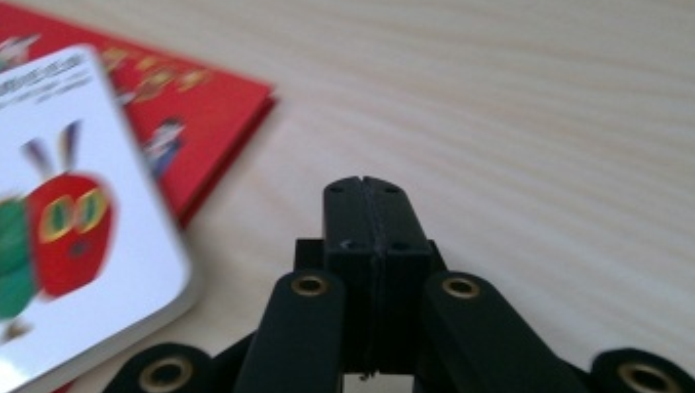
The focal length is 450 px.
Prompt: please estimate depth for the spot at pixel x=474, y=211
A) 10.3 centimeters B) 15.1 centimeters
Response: B

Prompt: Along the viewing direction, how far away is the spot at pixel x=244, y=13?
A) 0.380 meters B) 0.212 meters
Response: B

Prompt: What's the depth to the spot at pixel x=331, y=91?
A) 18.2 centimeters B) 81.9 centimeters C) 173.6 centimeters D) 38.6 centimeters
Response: A

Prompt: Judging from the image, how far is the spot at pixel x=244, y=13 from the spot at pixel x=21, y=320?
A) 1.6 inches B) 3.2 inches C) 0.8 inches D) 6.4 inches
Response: D

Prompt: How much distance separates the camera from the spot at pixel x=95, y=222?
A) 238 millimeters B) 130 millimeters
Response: B

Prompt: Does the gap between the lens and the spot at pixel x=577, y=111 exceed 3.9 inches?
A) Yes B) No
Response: A

